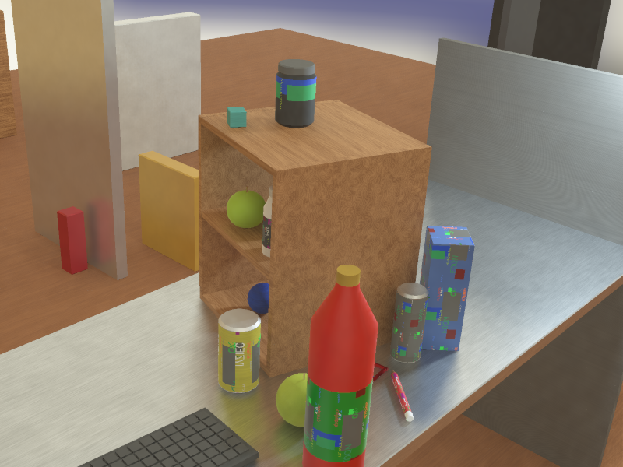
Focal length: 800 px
Give me the range from the camera to the bottle at column 339, row 376.
A: 3.4 ft
B: 10.9 ft
C: 6.1 ft
A
The can at column 409, row 322 is how far from the camera?
A: 3.1 ft
B: 2.1 ft
C: 6.3 ft
D: 4.4 ft
D
how far away is the ball at column 259, row 298 from the camera in this shot
A: 4.7 ft
B: 2.9 ft
A
